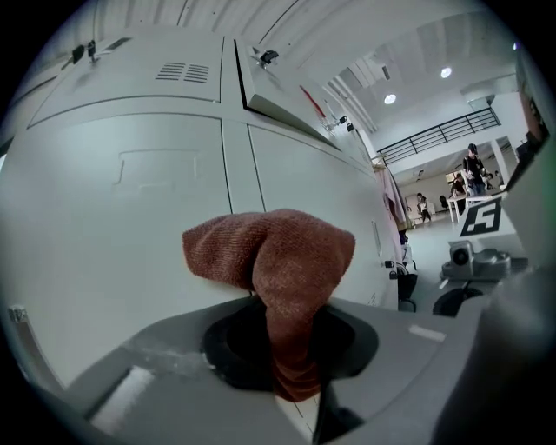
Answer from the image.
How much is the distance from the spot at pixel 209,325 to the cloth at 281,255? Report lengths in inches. The distance is about 2.0in.
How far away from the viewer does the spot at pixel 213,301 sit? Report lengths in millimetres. Approximately 77mm.
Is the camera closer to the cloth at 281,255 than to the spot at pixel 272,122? yes
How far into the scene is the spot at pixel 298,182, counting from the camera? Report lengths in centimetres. 15.5cm.
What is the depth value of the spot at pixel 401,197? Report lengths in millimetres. Roughly 846mm.
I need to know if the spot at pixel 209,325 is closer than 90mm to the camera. yes
